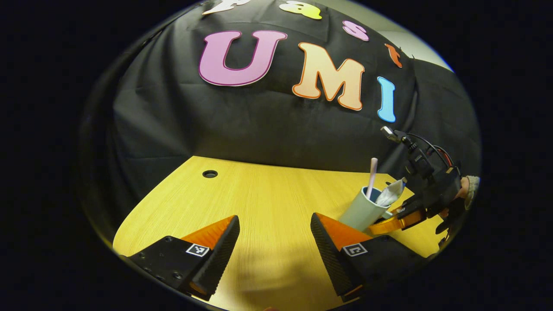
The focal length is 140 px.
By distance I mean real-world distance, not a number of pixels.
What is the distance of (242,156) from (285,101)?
30.5cm

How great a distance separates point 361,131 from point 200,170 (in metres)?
0.727

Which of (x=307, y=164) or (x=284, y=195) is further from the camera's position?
(x=307, y=164)

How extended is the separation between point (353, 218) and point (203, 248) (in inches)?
11.55

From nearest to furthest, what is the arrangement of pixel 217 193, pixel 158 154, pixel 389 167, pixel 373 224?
pixel 373 224, pixel 217 193, pixel 158 154, pixel 389 167

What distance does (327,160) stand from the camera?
0.621 meters

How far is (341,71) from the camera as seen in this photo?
1.427 feet

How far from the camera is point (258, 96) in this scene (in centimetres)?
45.6

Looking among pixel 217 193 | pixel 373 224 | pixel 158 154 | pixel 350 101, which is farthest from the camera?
pixel 350 101

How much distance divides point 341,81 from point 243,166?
0.591 metres

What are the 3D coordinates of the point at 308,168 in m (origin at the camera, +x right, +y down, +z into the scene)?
(0.146, 0.047, 0.631)

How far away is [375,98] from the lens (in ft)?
1.647

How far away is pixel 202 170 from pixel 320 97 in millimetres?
553

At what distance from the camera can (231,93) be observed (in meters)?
0.434

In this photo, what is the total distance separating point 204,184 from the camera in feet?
1.219

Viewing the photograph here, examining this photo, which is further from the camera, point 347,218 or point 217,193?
point 217,193

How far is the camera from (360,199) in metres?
0.243

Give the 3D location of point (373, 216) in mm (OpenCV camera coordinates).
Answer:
(198, 132, 212)

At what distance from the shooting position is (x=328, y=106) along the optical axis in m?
0.503

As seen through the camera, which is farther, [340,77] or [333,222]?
[340,77]

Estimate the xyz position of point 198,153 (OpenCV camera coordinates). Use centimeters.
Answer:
(-34.0, -3.2, 52.7)

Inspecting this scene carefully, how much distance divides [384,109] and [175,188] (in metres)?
0.990

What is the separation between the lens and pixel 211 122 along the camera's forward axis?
1.553 ft
